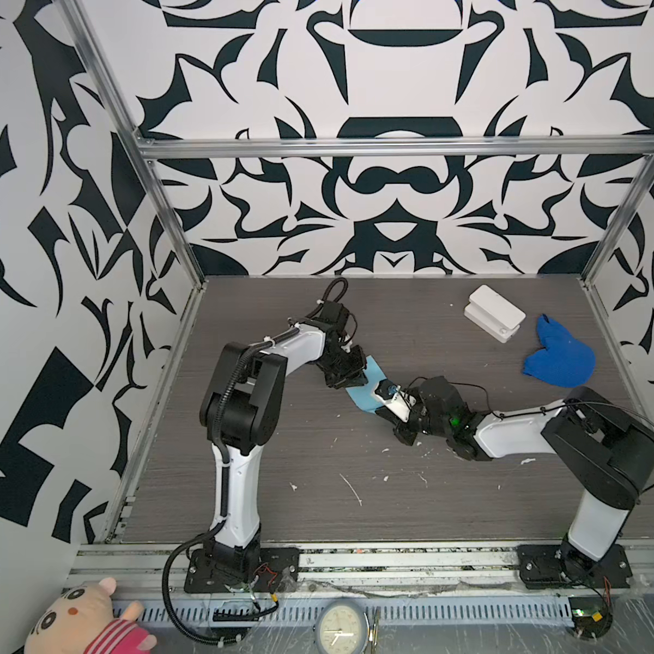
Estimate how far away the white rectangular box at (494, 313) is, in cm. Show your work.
Actual size ≈ 15.8 cm
Edges: (468, 296), (519, 330)
Apparent size = √((519 - 468)² + (330 - 296)²) = 61 px
Focal length ≈ 410 px
Distance = focal length × actual size / apparent size = 410 × 15.8 / 61 = 106.2 cm
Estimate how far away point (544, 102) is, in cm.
89.9
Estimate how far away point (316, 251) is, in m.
1.228
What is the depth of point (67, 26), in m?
0.755
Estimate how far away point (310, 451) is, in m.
0.910
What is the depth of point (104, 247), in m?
0.869
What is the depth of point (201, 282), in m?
1.262
